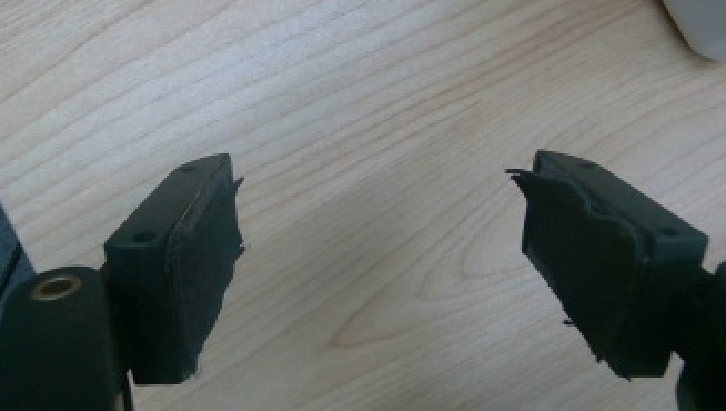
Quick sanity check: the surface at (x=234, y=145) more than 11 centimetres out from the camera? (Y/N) Y
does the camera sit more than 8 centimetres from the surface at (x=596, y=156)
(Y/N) Y
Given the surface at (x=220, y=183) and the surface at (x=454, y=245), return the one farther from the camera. the surface at (x=454, y=245)
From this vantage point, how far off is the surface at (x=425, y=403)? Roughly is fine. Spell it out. fifteen centimetres
